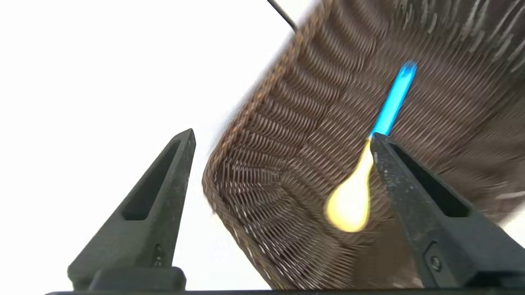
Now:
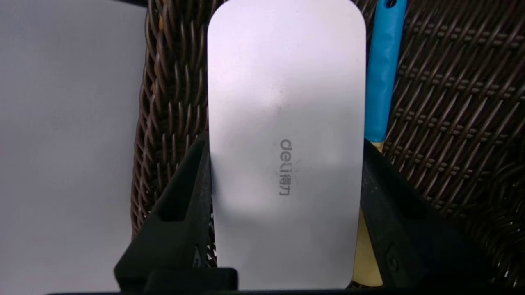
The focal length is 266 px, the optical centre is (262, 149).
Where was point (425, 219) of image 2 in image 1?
on the gripper
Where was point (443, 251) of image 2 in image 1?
on the gripper
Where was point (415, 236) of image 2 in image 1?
on the gripper
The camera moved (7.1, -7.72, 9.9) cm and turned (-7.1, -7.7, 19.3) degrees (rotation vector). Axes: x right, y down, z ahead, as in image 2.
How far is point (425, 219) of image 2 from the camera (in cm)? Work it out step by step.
Same point in image 1: it moves with the camera, so can't triangulate
Depth ≈ 8.2 cm
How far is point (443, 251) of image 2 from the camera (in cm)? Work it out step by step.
Same point in image 1: it moves with the camera, so can't triangulate
Depth ≈ 7.1 cm
